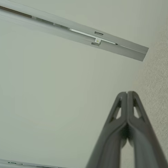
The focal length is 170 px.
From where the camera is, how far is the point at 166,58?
29.0 centimetres

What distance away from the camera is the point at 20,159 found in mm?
1316

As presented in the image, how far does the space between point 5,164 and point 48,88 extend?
31.34 inches

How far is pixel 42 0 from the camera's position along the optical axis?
0.69 m

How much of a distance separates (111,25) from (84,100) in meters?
0.44

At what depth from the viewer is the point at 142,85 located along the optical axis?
376mm

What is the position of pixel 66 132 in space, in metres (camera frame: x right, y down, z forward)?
(-0.102, 0.301, 1.111)

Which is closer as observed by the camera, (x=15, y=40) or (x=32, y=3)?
(x=32, y=3)

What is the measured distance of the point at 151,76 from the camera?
0.34m

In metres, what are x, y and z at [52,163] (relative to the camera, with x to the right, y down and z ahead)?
(-0.226, 0.585, 1.326)

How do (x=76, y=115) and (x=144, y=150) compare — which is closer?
(x=144, y=150)

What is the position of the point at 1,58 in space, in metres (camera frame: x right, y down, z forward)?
(-0.367, -0.115, 0.867)

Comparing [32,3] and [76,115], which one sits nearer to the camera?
[32,3]

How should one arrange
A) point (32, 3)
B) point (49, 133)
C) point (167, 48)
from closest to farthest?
point (167, 48) < point (32, 3) < point (49, 133)

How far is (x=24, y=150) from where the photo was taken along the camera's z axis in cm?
125.6

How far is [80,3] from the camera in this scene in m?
0.67

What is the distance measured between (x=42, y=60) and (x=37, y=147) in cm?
65.7

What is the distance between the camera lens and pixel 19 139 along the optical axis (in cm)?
119.0

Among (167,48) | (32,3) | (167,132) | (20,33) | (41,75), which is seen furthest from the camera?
(41,75)

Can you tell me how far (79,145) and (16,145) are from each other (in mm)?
414

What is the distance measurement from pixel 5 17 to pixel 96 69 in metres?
0.42

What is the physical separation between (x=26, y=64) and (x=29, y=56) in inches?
1.83

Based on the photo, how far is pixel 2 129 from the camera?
45.19 inches
